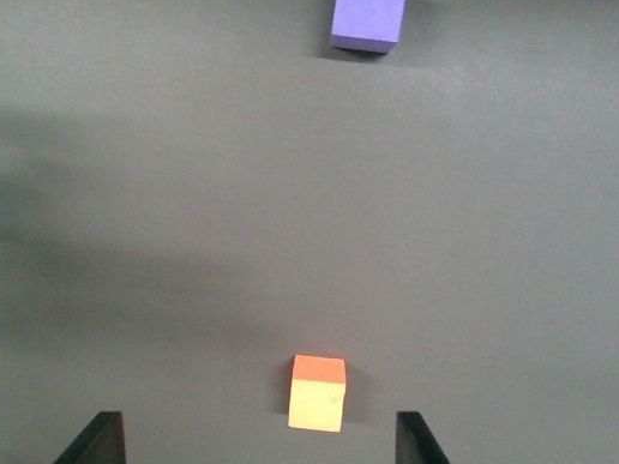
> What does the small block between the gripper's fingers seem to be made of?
It looks like it is made of painted wood, though it could be another solid material.
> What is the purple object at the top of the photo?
It is a purple block, partly cut off by the top edge of the photo.
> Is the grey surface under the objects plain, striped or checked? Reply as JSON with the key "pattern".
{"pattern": "plain"}
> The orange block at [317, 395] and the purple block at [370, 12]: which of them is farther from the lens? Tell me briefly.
The orange block, by depth.
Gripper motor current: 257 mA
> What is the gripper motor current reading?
257 mA
